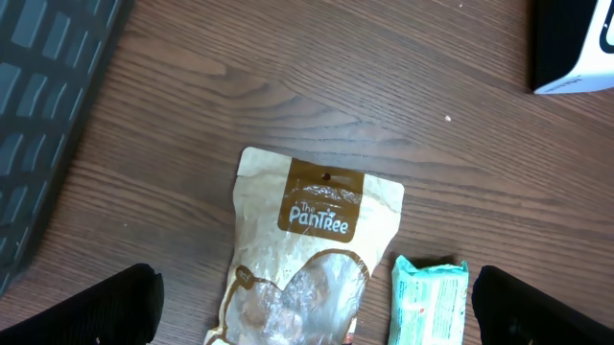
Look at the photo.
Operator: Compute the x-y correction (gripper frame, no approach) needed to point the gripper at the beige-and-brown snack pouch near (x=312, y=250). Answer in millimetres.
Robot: right: 4 / down: 106
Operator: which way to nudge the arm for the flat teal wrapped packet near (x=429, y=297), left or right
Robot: right
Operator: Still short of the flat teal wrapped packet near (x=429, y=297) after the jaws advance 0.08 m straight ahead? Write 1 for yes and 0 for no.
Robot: 1
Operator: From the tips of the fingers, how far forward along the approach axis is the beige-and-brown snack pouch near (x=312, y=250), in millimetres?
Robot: 141
